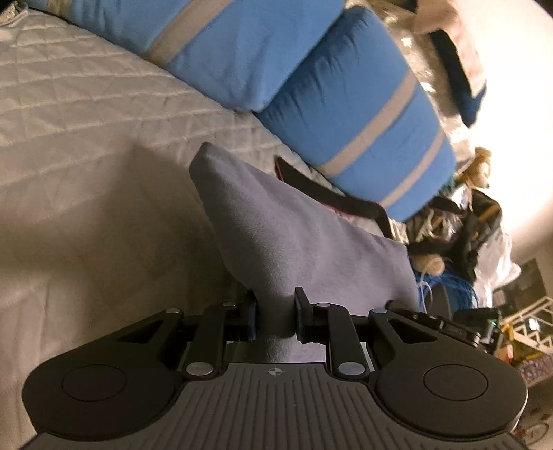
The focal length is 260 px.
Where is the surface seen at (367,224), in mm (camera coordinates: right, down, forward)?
(221, -22, 583)

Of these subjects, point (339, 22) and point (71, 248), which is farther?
point (339, 22)

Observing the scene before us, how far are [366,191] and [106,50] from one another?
603mm

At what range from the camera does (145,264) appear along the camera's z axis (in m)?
0.190

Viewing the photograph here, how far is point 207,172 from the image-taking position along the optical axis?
0.153 metres

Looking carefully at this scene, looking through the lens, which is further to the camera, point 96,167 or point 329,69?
point 329,69

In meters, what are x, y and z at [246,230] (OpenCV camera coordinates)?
(-0.015, -0.002, 0.136)

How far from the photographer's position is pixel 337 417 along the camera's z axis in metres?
0.044

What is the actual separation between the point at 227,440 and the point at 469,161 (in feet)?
3.682

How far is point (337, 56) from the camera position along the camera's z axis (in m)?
0.358

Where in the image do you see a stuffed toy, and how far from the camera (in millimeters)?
(474, 173), 865 millimeters

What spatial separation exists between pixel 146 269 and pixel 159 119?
0.188m

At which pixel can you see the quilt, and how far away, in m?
(86, 156), 0.181 m

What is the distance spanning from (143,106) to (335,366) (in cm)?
32.4

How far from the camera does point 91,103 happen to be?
0.655 feet

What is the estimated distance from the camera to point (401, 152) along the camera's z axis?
21.02 inches

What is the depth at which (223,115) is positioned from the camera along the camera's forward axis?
1.181 ft

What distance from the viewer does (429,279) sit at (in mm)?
729

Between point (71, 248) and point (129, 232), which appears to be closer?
point (71, 248)
